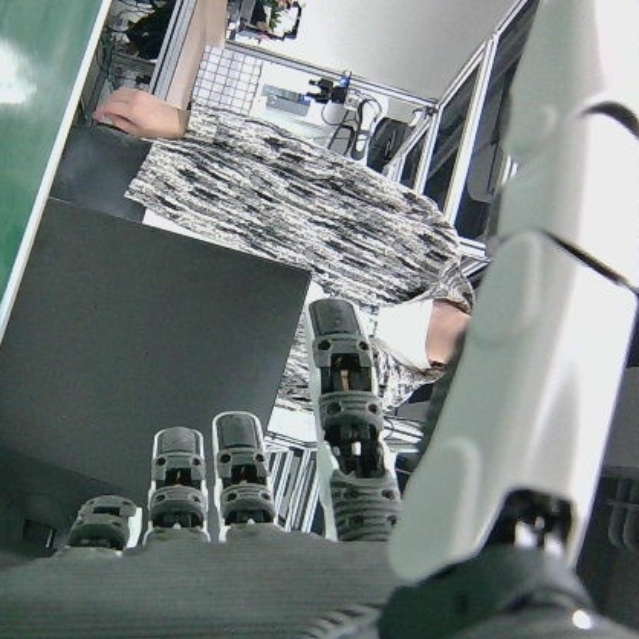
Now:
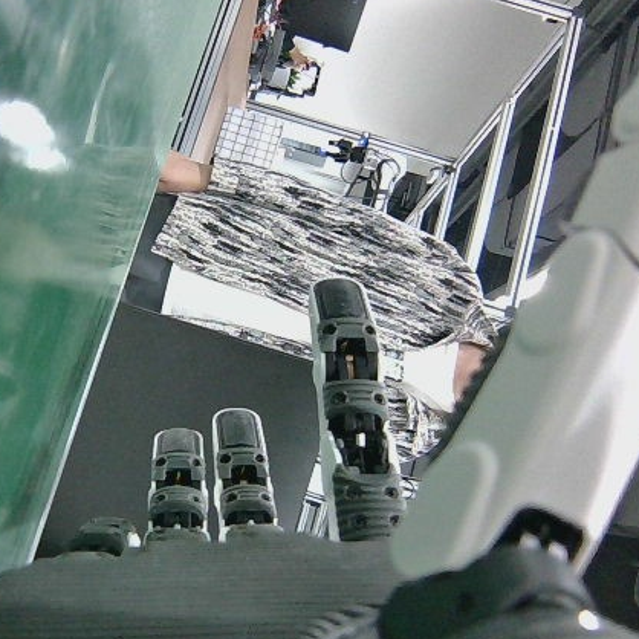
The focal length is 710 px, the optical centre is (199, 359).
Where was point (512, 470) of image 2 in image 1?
moved
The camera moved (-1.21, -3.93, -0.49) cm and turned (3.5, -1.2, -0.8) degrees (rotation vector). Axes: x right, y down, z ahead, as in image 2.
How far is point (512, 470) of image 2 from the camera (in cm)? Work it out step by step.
Match in image 1: it moved, so can't triangulate
Depth by eye: about 6.8 cm
